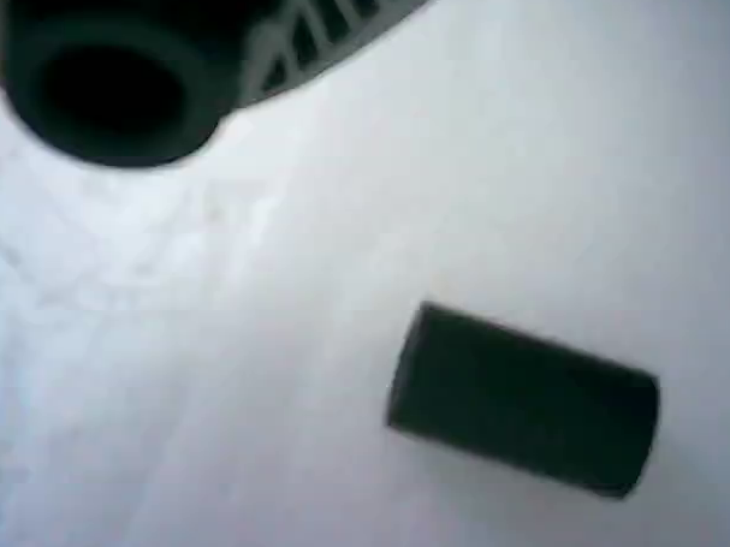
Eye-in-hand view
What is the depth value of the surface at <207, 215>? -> 7 in
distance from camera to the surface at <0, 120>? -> 7 in
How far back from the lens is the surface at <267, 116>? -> 7 in
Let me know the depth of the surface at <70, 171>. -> 7 in
